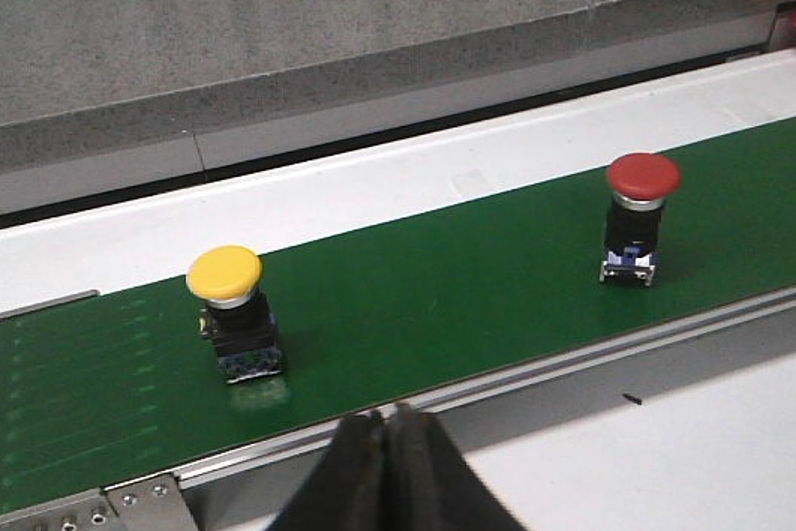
The depth of the red button at pixel [643, 176] is 15.7 inches.
The estimated width of the yellow button at pixel [227, 272] is 1.5 inches.
As the crow flies, the red button at pixel [643, 176] to the yellow button at pixel [227, 272] is 9.0 inches.
